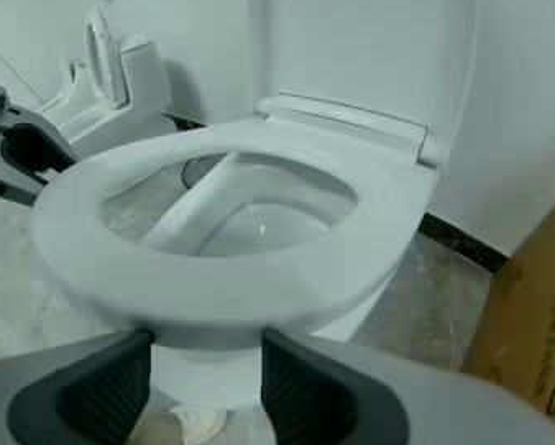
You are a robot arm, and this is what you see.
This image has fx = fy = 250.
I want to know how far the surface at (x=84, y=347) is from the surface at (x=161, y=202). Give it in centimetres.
111.2
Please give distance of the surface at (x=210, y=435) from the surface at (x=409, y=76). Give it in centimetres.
87.4
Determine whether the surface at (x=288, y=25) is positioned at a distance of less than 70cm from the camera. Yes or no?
Yes.
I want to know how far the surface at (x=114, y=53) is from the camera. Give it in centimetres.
73.4
